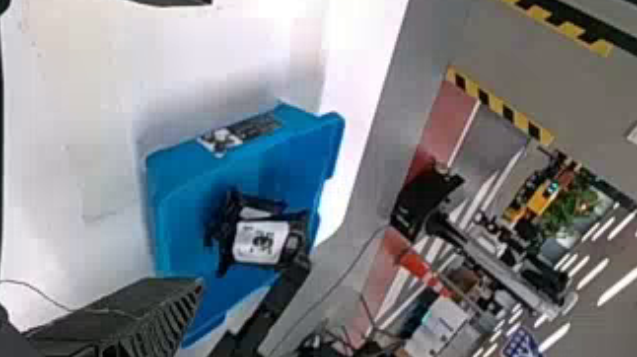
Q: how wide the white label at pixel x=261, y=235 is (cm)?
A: 6 centimetres
